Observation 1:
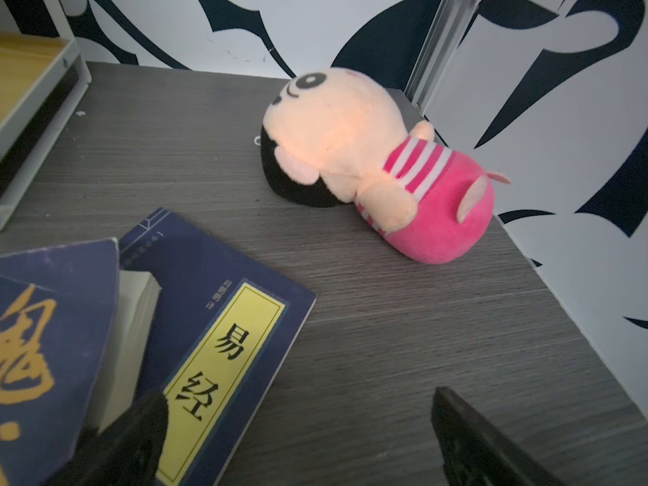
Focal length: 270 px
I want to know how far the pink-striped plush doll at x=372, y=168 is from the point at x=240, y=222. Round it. The distance is about 11 cm.
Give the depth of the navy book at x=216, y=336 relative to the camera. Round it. That's 14 cm.
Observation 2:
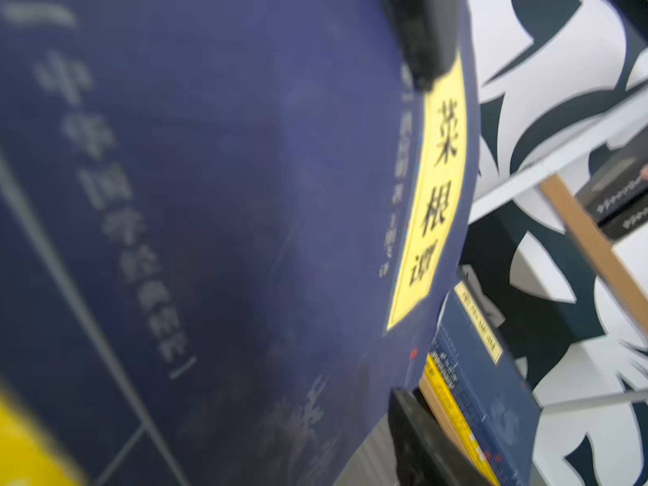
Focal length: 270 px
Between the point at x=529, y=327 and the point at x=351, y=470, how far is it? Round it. About 42 cm, straight-line.
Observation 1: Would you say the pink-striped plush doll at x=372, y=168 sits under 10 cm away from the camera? no
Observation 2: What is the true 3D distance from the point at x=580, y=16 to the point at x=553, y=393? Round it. I'd say 53 cm.
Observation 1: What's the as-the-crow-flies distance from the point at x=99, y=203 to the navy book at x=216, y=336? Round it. Close to 14 cm.
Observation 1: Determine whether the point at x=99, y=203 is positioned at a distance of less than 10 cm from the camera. no
